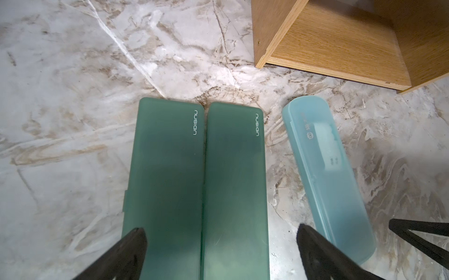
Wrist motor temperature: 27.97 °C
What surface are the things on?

A marble-patterned surface

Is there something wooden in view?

Yes, part of a wooden box or shelf is at the top right.

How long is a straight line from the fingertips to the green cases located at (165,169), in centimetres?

8.4

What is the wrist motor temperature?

27.97 °C

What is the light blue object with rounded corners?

It looks like a long plastic case with a pale label on it.

